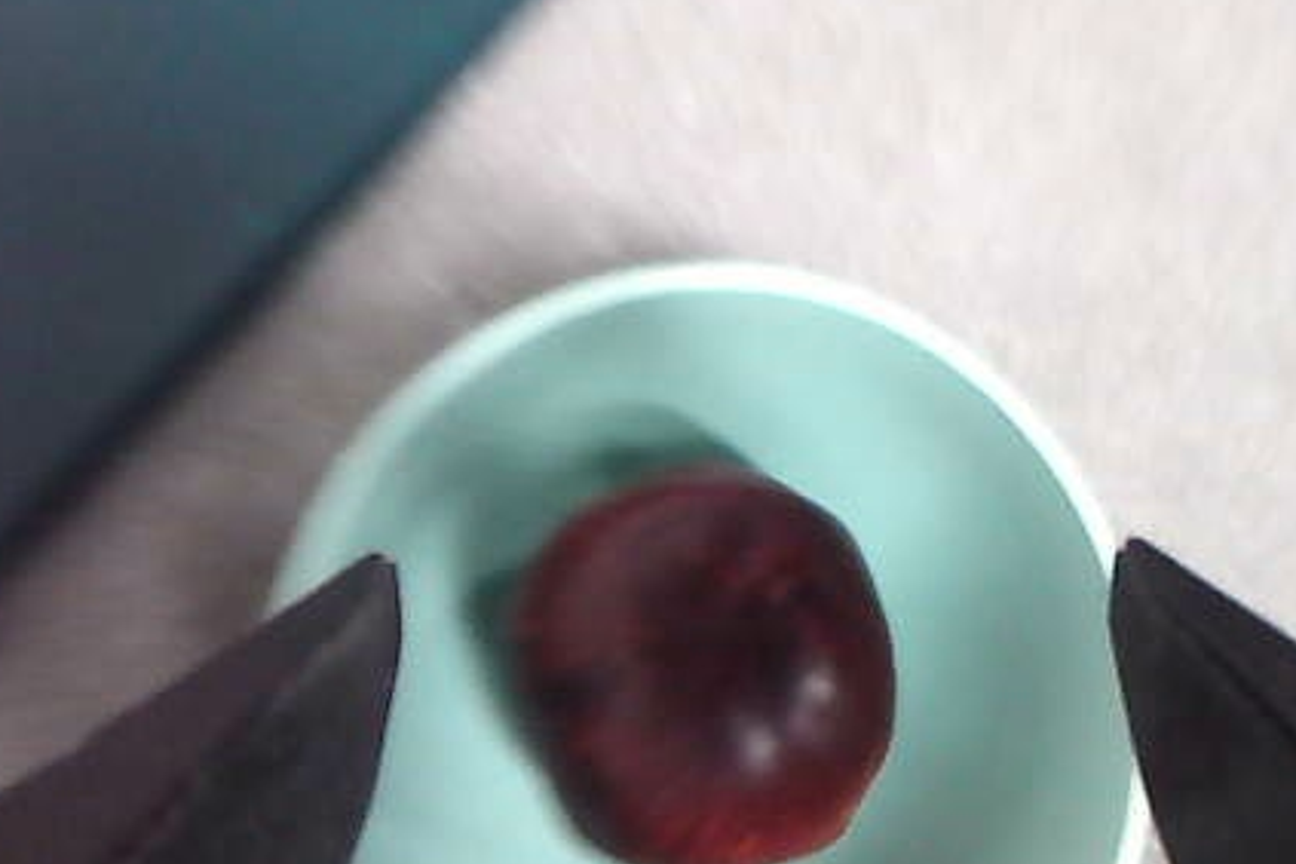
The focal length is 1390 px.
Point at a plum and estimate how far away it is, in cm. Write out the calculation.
Position in the image: (703, 675)
Opposite edges: (538, 735), (882, 613)
Apparent size = √((882 − 538)² + (735 − 613)²) = 365 px
Physical size ≈ 5.2 cm
Distance = focal length × physical size / apparent size = 1390 × 5.2 / 365 = 19.8 cm
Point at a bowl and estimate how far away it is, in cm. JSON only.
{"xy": [1000, 531], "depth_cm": 22.4}
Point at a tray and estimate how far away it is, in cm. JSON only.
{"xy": [93, 10], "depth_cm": 26.7}
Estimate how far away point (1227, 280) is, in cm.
28.2
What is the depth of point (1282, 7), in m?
0.30
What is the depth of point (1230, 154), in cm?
29.2
